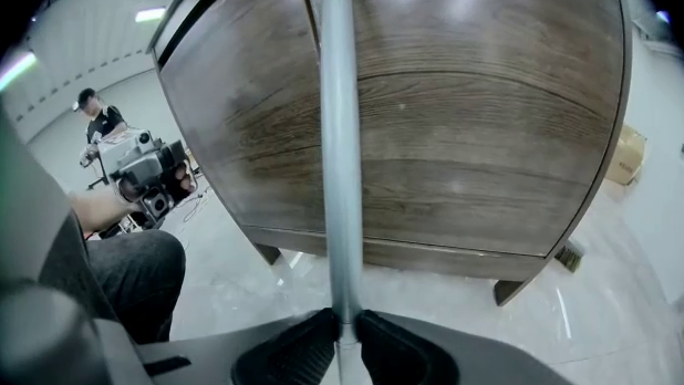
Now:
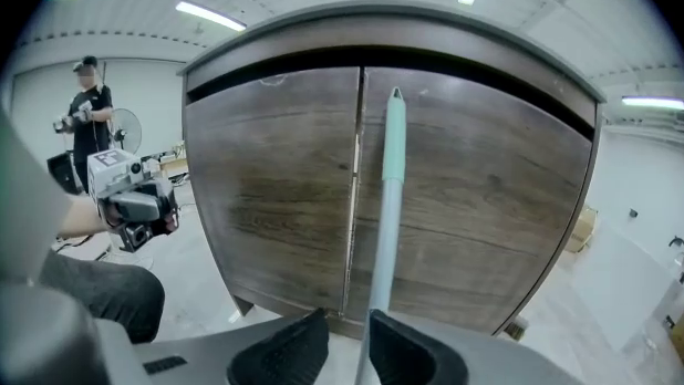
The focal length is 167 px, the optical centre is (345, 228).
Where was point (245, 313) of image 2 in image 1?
[272, 262]
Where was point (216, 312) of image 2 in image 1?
[246, 269]
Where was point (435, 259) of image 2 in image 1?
[459, 115]
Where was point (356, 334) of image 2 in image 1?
[383, 259]
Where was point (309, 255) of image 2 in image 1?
[301, 158]
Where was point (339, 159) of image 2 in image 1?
[296, 27]
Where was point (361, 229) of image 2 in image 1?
hidden
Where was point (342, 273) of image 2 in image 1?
hidden
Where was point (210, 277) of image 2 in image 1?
[240, 238]
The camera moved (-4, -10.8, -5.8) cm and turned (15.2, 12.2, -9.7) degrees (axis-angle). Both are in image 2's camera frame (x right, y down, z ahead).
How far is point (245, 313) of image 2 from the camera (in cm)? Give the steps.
Same point in image 1: (272, 262)
Lens distortion: too large to triangulate
Depth by eye ≈ 54.5 cm
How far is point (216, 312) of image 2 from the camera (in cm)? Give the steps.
Same point in image 1: (246, 269)
Lens distortion: too large to triangulate
Depth by eye ≈ 52.5 cm
